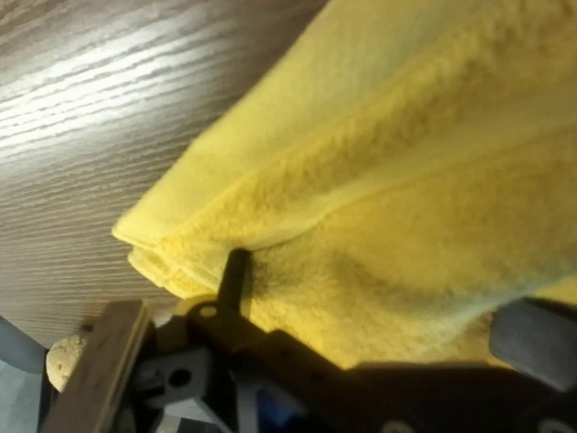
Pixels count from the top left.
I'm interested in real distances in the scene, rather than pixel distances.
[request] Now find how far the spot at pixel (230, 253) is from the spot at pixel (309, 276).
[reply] 2.8 centimeters
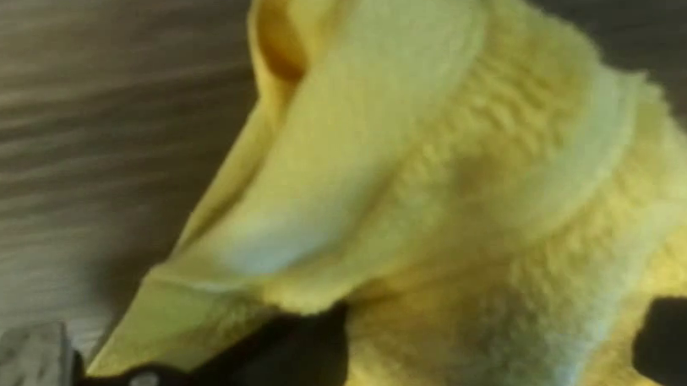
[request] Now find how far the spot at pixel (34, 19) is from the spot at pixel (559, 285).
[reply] 10.4 centimeters
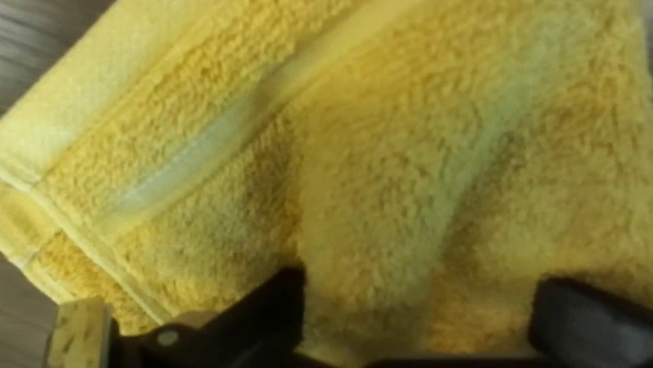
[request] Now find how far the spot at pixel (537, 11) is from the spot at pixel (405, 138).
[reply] 4.1 centimeters
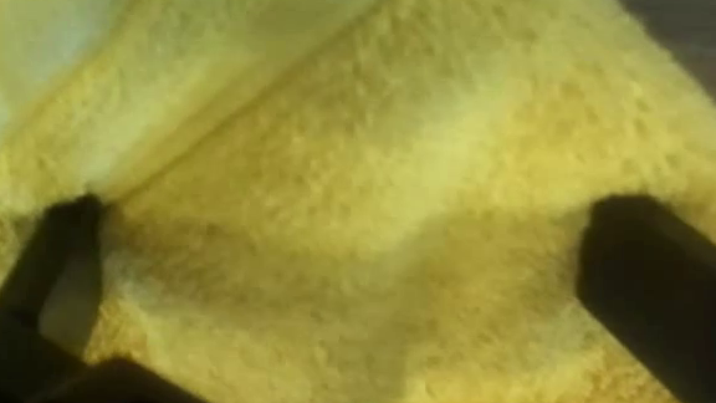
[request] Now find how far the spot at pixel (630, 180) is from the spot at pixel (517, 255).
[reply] 2.0 centimeters
